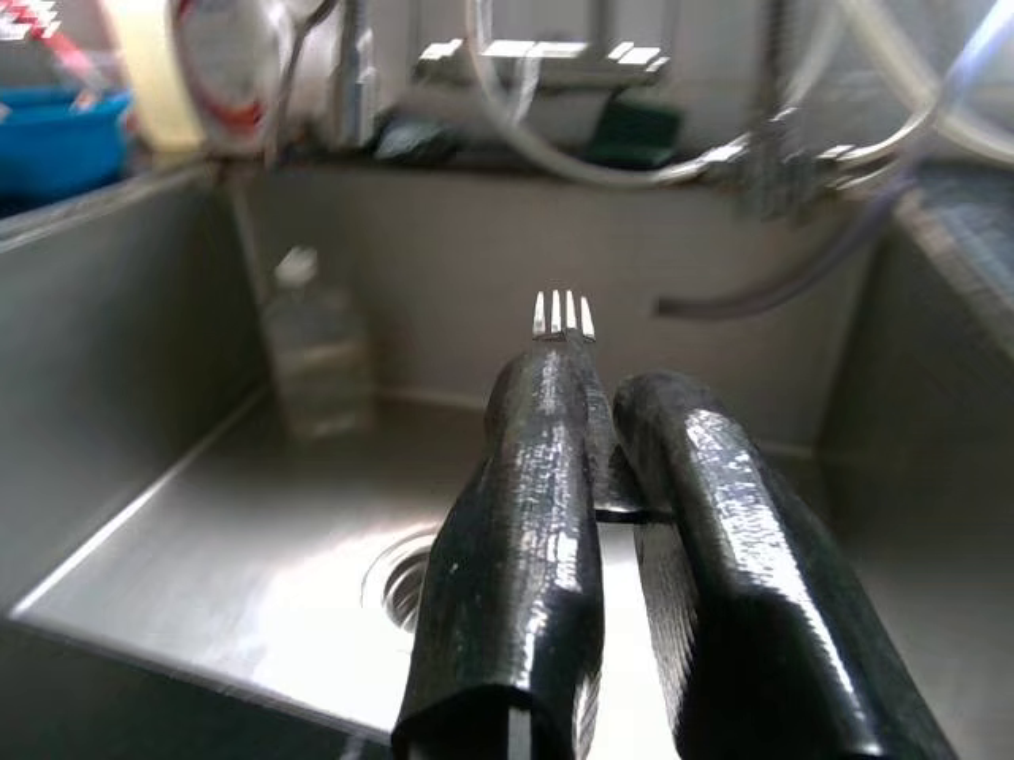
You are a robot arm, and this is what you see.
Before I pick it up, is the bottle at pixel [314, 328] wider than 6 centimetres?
Yes.
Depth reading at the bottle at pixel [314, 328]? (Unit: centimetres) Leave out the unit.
52.1
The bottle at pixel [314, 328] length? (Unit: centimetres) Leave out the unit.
16.5
